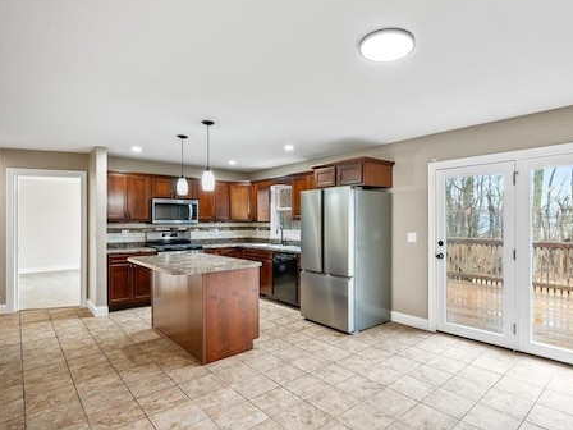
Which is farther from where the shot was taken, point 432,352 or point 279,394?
point 432,352

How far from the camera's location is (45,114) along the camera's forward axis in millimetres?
3786

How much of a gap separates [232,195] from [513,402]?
228 inches

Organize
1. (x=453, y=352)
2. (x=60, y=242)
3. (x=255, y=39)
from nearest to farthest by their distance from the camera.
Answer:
(x=255, y=39), (x=453, y=352), (x=60, y=242)

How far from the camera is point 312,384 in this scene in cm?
284

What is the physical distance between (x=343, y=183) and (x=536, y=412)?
3036mm

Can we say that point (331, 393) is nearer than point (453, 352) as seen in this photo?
Yes

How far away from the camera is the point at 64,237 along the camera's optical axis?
10.3 meters

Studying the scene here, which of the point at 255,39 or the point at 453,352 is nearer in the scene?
the point at 255,39

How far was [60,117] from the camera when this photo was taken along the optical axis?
12.7 ft

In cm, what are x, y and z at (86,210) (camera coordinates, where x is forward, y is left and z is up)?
(579, 308, 6)

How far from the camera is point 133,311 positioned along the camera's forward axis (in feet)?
18.0

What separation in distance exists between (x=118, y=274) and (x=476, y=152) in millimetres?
5218

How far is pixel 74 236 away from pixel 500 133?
1095 cm

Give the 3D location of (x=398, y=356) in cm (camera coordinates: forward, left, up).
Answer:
(334, -114, -142)

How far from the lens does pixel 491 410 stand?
2317 millimetres

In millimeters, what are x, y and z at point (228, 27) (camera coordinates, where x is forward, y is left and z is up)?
(2005, 311, 1044)

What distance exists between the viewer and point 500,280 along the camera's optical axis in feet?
11.2

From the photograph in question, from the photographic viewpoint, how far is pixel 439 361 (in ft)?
10.4

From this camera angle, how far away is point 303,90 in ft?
9.39

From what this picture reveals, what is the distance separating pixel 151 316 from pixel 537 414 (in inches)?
175

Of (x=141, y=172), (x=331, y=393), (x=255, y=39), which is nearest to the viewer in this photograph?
(x=255, y=39)

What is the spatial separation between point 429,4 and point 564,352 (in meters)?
3.27
